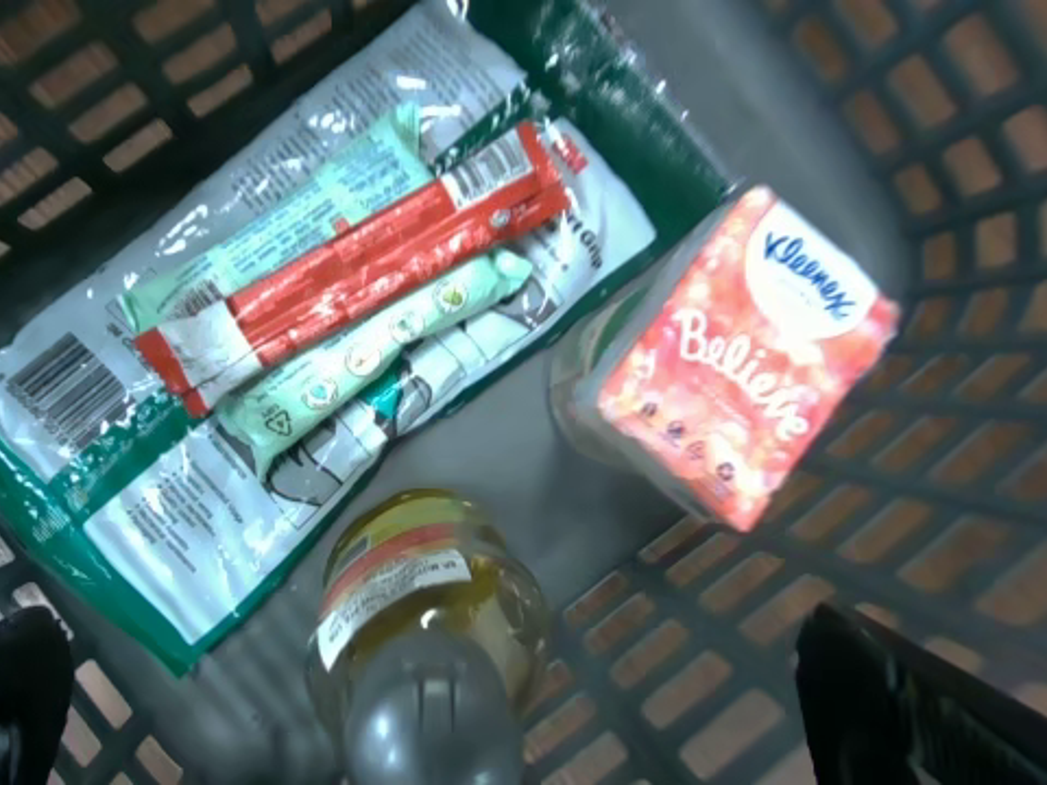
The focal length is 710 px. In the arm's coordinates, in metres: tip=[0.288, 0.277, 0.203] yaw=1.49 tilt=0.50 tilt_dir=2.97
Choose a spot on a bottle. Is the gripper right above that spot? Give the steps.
Bottle: pixel (428, 642)
Going straight down, the gripper lands at: (421, 560)
Gap right in the picture: about 0.001 m
Gap up in the picture: about -0.009 m
Picture right, in the arm's axes = (cos(yaw), sin(yaw)) = (cos(1.49), sin(1.49)) = (0.081, 0.997)
Picture up, in the arm's axes = (-sin(yaw), cos(yaw)) = (-0.997, 0.081)
Move = gap right * picture right + gap up * picture up = 0.001 * (0.081, 0.997) + (-0.009) * (-0.997, 0.081) = (0.009, 0.000) m
Target = tip + move = (0.288, 0.277) + (0.009, 0.000) = (0.297, 0.277) m
Distance to move = sqrt(0.009^2 + 0.000^2) = 0.009 m
Lined up (within 0.02 m)? 0.009 < 0.02, so yes
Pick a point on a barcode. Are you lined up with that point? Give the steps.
Barcode: pixel (70, 391)
Going straight down, the gripper lands at: (421, 560)
Gap right in the picture: about -0.124 m
Gap up in the picture: about 0.039 m
Picture right, in the arm's axes = (cos(yaw), sin(yaw)) = (cos(1.49), sin(1.49)) = (0.081, 0.997)
Picture up, in the arm's axes = (-sin(yaw), cos(yaw)) = (-0.997, 0.081)
Move = gap right * picture right + gap up * picture up = -0.124 * (0.081, 0.997) + 0.039 * (-0.997, 0.081) = (-0.049, -0.120) m
Target = tip + move = (0.288, 0.277) + (-0.049, -0.120) = (0.239, 0.157) m
Distance to move = sqrt((-0.049)^2 + (-0.120)^2) = 0.130 m
Lined up (within 0.02 m)? 0.130 >= 0.02, so no
